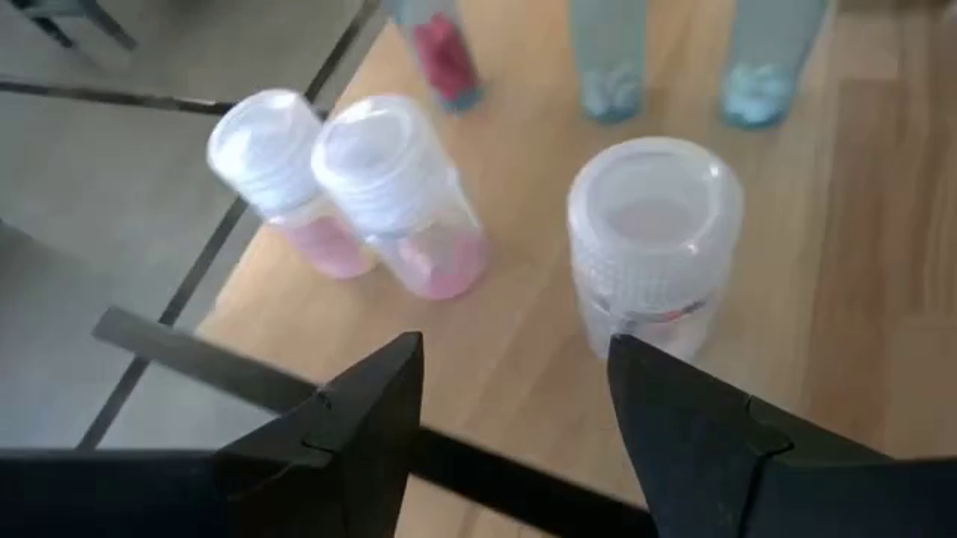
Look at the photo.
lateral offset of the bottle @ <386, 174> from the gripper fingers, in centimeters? 3.3 to the left
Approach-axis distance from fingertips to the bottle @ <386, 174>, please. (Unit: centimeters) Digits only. 2.1
